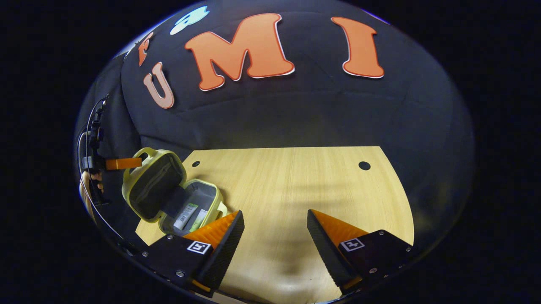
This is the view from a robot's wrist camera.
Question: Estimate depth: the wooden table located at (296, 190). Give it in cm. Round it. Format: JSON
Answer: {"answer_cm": 47}

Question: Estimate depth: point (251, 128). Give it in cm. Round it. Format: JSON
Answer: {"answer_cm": 59}

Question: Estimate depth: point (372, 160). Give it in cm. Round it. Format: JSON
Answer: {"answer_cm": 50}

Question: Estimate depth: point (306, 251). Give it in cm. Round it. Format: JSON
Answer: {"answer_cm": 28}

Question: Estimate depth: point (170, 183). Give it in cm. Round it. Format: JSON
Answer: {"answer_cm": 42}

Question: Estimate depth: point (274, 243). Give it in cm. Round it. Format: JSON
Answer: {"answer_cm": 32}

